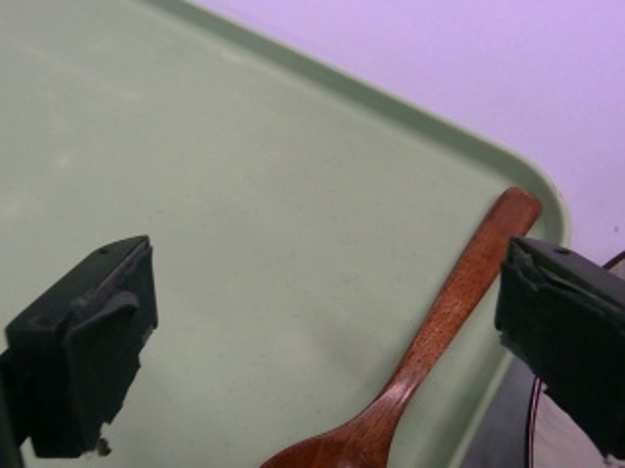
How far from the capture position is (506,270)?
9.3 centimetres

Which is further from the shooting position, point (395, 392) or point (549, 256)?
point (395, 392)

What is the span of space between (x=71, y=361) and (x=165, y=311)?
0.10m

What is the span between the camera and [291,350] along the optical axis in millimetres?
154

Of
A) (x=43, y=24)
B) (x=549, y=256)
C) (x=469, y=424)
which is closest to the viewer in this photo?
(x=549, y=256)

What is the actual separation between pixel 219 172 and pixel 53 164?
0.08 m

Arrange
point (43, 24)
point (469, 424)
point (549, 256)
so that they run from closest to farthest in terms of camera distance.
1. point (549, 256)
2. point (469, 424)
3. point (43, 24)

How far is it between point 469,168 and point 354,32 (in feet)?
0.35

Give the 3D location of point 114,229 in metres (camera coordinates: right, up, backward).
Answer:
(-0.085, 0.002, -0.178)

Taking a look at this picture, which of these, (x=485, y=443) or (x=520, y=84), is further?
(x=520, y=84)

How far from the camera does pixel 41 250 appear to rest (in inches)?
6.86

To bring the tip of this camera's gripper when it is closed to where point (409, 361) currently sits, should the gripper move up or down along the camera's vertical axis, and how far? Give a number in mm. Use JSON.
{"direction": "down", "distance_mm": 37}

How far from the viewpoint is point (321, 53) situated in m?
0.23

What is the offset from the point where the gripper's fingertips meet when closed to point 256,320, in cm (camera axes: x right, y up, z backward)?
(-2.4, -2.6, -4.7)

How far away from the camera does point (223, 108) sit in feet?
0.68

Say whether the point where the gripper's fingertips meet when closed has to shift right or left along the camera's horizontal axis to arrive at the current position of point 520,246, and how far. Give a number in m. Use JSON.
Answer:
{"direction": "right", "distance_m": 0.041}

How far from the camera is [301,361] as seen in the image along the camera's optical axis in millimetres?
152

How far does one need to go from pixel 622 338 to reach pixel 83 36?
279mm

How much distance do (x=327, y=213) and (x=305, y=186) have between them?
0.054ft

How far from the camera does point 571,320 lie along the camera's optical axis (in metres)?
0.08

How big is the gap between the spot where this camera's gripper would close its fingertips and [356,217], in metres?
0.07

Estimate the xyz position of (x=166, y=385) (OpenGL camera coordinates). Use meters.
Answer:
(-0.052, -0.054, -0.149)

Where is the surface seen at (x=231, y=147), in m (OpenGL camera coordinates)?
(-0.038, 0.041, -0.197)

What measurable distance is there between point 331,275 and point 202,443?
75mm

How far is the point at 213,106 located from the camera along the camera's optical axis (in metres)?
0.21

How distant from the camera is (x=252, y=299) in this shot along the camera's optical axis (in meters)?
0.16
